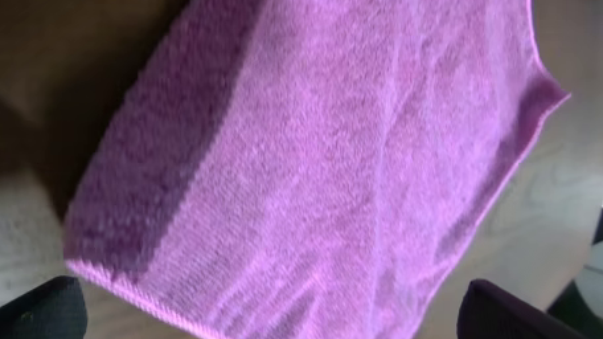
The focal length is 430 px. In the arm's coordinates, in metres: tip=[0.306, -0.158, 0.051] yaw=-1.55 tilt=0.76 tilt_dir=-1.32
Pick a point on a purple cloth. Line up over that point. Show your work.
Purple cloth: at (345, 94)
Where the gripper would land: (131, 209)
Offset right in the picture ≈ 0.106 m
Offset up in the picture ≈ 0.026 m
Picture right, in the arm's axes = (cos(yaw), sin(yaw)) = (cos(-1.55), sin(-1.55)) = (0.021, -1.000)
Picture up, in the arm's axes = (-sin(yaw), cos(yaw)) = (1.000, 0.021)
Move = offset right × picture right + offset up × picture up = 0.106 × (0.021, -1.000) + 0.026 × (1.000, 0.021) = (0.028, -0.105) m
Goal = tip + move = (0.306, -0.158) + (0.028, -0.105) = (0.334, -0.263) m
Length of the move = √(0.028² + (-0.105)²) = 0.109 m
Lined up to begin with (within 0.02 m)? 0.109 ≥ 0.02, so no
